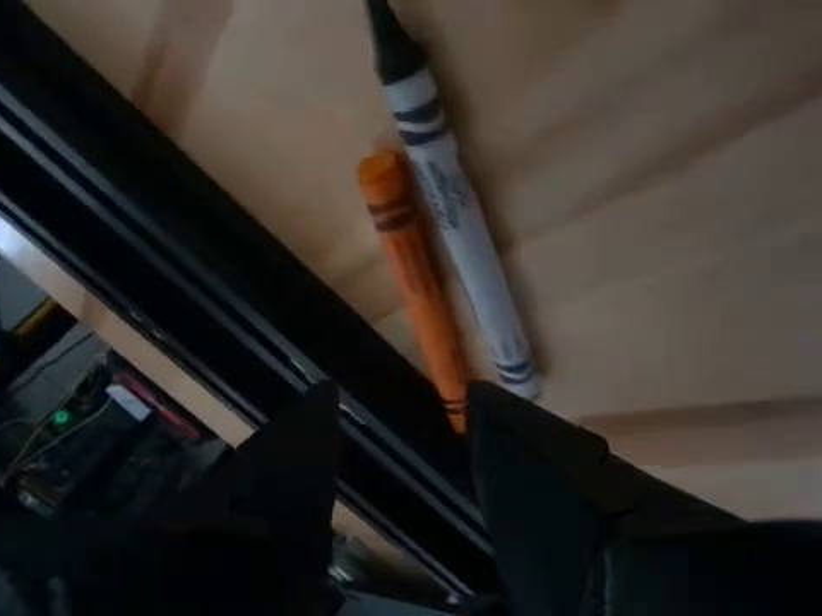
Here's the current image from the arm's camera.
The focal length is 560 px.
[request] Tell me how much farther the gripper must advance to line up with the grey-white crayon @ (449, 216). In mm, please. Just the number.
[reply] 9
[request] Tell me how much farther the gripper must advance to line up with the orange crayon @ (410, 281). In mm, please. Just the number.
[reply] 20
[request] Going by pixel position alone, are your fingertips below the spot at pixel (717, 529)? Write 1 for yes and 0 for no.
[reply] 0
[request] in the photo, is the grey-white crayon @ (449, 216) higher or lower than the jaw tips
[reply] higher
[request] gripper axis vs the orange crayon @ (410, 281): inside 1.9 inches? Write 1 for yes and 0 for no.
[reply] 1
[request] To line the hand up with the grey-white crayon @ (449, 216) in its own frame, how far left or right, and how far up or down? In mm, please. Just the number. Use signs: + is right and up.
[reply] 6, 37
